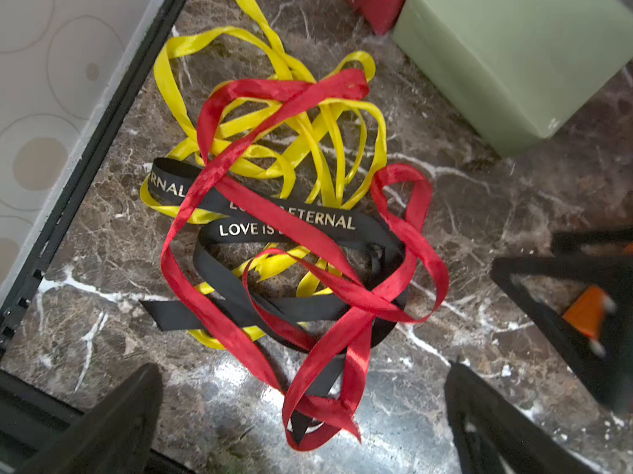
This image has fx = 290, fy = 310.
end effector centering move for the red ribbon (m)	left by 0.00 and up by 0.06
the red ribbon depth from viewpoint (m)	0.27
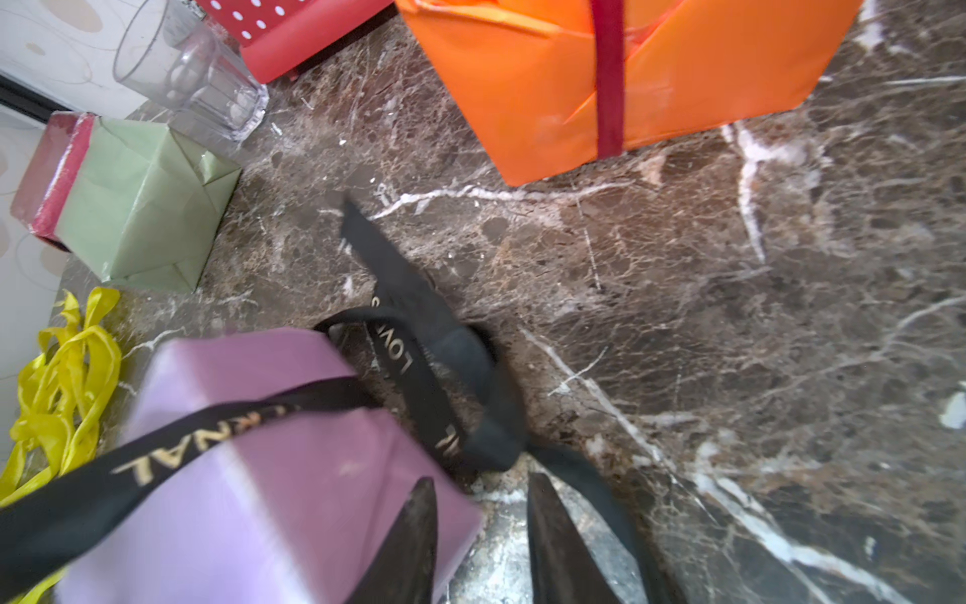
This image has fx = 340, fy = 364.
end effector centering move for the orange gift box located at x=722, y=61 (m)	right by 0.09 and up by 0.10
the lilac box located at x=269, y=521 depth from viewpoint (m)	0.11
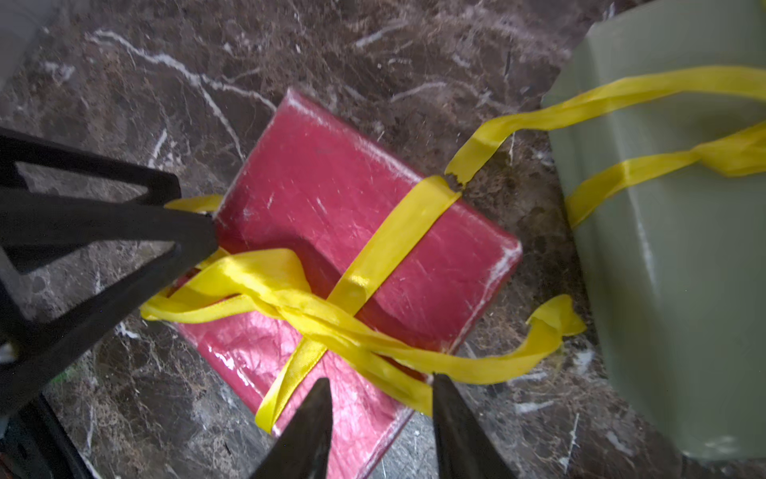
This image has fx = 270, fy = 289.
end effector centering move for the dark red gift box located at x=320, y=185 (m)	left by 0.03 and up by 0.05
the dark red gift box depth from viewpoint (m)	0.12
